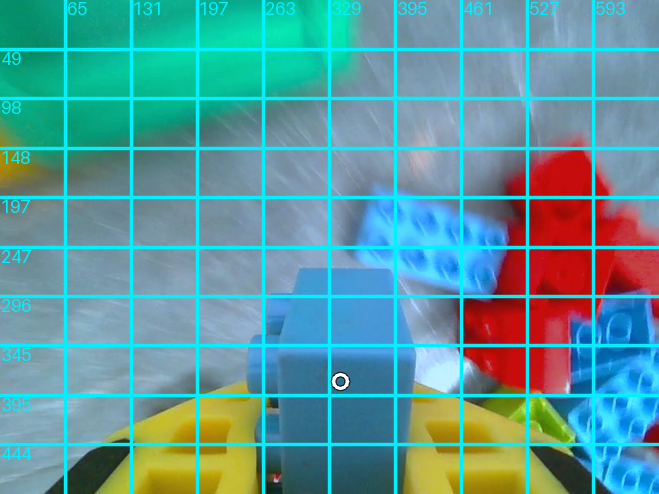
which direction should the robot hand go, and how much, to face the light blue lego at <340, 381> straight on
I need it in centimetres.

Right by 0.1 centimeters, up by 2.9 centimeters.

